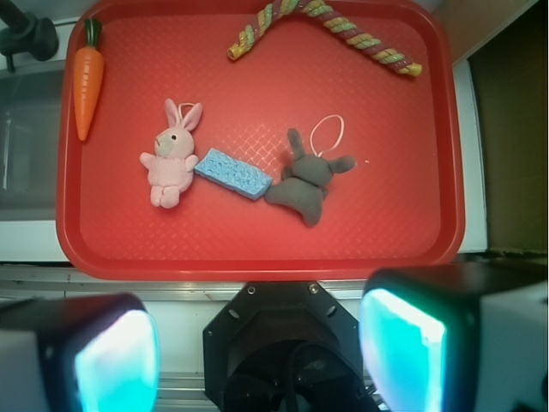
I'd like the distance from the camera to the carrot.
29.6cm.
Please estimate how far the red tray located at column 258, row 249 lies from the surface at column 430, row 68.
29.2cm.
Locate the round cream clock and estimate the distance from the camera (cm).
Not in view.
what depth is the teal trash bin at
Not visible.
